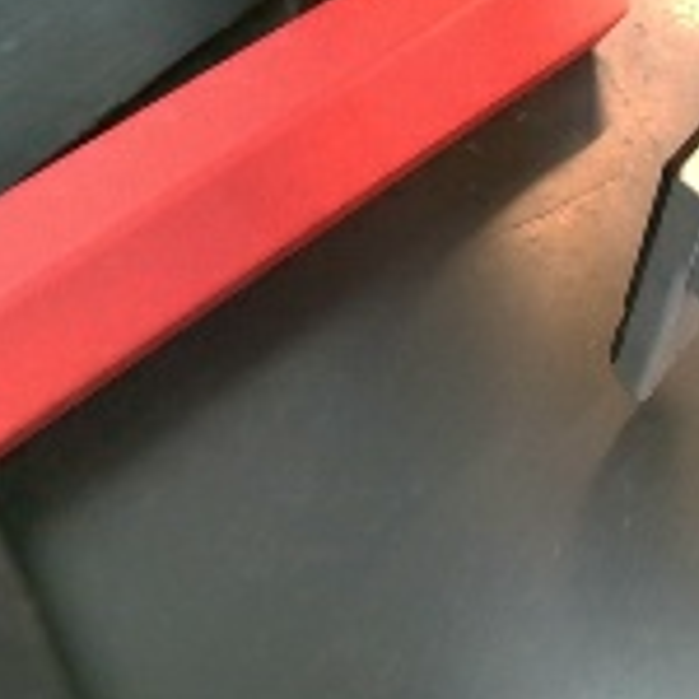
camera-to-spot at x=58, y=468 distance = 144 mm
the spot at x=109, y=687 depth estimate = 127 mm
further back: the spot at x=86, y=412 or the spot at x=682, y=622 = The spot at x=86, y=412
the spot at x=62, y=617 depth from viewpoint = 132 mm
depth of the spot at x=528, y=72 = 149 mm
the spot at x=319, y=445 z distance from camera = 140 mm
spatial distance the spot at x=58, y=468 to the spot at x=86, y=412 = 9 mm
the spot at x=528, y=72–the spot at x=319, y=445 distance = 72 mm
